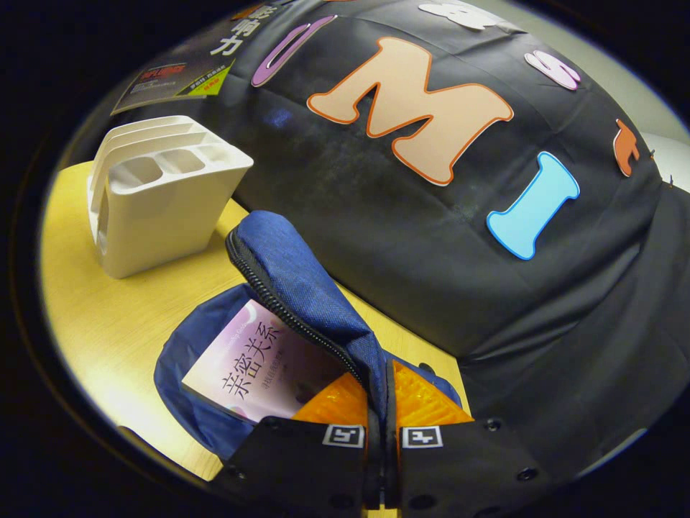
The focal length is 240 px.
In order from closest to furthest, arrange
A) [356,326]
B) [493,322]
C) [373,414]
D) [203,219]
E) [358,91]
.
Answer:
1. [373,414]
2. [356,326]
3. [203,219]
4. [358,91]
5. [493,322]

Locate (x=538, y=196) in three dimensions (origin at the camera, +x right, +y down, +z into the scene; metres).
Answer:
(0.435, -0.174, 0.372)

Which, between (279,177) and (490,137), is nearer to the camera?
(490,137)

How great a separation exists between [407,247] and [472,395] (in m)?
0.690

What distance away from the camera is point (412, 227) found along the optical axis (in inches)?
18.68

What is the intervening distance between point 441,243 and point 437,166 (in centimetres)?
19.1

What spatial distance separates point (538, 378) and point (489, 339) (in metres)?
0.307

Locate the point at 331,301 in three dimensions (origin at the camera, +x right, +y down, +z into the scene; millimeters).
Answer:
(-7, 25, 117)

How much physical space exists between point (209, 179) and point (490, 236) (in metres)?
0.540

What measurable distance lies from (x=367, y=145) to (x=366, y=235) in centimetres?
22.6

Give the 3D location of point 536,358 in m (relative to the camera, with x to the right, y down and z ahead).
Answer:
(0.611, 0.378, 0.490)

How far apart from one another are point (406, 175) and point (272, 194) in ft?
1.088

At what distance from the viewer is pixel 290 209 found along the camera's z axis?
0.547 metres

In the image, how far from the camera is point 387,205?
18.65 inches

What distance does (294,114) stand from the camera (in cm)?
43.6

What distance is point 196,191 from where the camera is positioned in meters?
0.246

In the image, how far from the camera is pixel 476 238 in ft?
1.457

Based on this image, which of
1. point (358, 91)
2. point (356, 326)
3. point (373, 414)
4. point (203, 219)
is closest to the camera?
point (373, 414)

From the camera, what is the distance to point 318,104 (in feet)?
1.307

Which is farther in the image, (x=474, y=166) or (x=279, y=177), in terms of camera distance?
(x=279, y=177)

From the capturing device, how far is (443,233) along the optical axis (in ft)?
1.513

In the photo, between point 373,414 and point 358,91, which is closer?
point 373,414

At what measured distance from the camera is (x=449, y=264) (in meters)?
0.479
